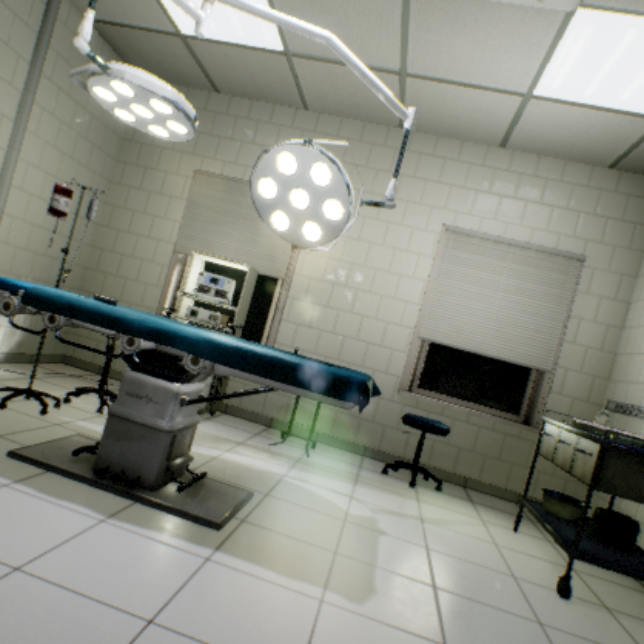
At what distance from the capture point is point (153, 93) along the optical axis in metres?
2.58

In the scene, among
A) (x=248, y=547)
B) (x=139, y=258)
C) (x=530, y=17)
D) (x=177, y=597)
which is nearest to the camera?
(x=177, y=597)

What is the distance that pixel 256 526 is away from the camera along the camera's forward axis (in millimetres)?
2500

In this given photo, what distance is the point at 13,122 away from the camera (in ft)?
13.5

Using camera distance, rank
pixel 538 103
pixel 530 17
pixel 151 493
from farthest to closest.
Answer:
1. pixel 538 103
2. pixel 530 17
3. pixel 151 493

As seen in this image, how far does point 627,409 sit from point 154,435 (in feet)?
12.1

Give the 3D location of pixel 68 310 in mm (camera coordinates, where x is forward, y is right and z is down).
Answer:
(2391, -1245, -52)

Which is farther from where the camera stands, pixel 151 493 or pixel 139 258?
pixel 139 258

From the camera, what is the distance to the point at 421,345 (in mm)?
5011

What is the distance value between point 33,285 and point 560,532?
11.1ft

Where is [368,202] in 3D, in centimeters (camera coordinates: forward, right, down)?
(294, 27, -70)

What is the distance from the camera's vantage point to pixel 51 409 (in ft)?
11.7

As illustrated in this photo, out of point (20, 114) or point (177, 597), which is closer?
point (177, 597)

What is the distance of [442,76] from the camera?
401 cm

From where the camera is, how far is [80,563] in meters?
1.75

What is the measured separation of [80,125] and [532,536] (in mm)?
5452

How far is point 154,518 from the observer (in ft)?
7.44

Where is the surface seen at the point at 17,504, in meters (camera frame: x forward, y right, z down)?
(2.04, -1.30, 0.78)

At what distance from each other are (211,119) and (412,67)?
7.83ft

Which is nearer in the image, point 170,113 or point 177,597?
point 177,597

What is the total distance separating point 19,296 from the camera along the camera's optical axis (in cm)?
246

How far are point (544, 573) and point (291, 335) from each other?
3.04 meters

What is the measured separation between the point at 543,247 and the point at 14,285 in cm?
435
